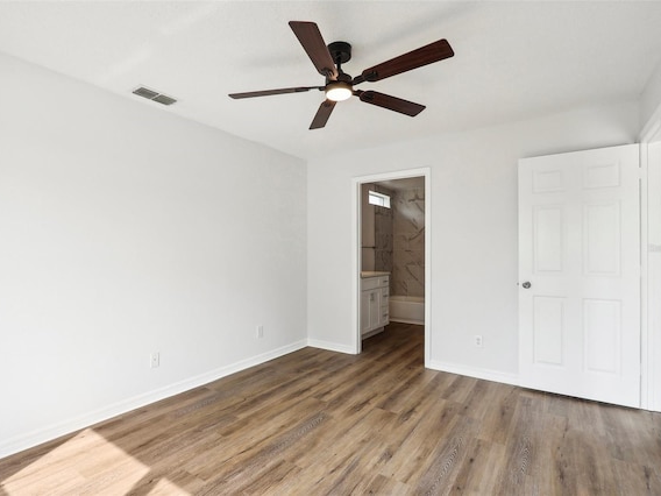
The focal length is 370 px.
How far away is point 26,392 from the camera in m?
2.32

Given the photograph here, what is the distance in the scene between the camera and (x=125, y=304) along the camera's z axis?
114 inches

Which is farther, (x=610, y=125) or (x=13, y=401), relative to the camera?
(x=610, y=125)

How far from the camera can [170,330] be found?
323 cm

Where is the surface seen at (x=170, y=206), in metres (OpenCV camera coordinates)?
(-1.41, -0.36, 3.23)

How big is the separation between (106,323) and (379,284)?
3.68 m

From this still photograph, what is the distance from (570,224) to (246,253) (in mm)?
3065

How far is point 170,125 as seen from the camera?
3235 mm

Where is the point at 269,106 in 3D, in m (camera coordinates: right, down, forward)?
(-0.52, -1.20, 3.14)

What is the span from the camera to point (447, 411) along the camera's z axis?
2946 mm

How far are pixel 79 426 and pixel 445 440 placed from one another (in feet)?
8.34

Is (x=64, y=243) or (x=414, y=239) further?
(x=414, y=239)

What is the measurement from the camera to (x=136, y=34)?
6.88 feet

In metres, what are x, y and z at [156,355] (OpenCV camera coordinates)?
(-1.49, 0.92, 3.11)

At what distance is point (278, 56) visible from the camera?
2.34 metres

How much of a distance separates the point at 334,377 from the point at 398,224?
4361 millimetres

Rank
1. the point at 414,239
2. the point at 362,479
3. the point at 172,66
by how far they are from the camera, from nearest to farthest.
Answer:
1. the point at 362,479
2. the point at 172,66
3. the point at 414,239

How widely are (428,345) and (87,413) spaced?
312cm

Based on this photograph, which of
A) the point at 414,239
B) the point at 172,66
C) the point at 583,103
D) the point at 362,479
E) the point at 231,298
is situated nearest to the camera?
the point at 362,479

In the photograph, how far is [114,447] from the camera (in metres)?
2.34

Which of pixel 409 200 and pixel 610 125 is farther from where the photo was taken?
pixel 409 200

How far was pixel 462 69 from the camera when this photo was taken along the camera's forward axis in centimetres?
256

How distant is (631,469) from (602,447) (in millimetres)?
243
